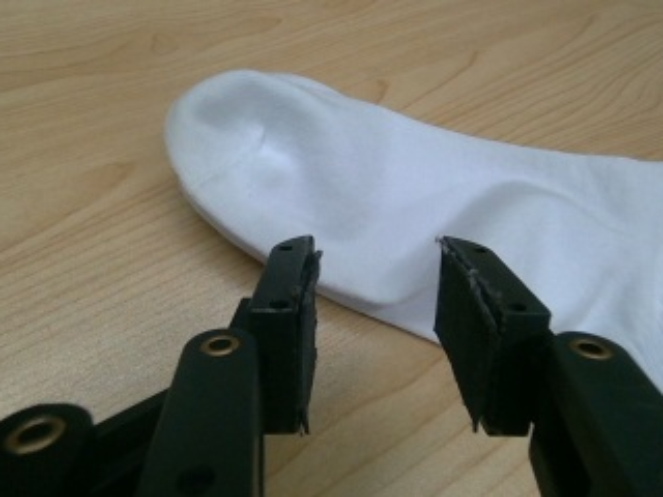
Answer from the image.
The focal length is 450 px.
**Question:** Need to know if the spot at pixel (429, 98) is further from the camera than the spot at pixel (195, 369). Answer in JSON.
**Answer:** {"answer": true}

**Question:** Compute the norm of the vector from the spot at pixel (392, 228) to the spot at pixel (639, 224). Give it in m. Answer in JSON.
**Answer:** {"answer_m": 0.098}

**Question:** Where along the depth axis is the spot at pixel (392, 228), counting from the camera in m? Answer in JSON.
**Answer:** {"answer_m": 0.143}

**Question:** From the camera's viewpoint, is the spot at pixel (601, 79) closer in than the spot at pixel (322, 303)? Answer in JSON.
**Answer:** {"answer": false}

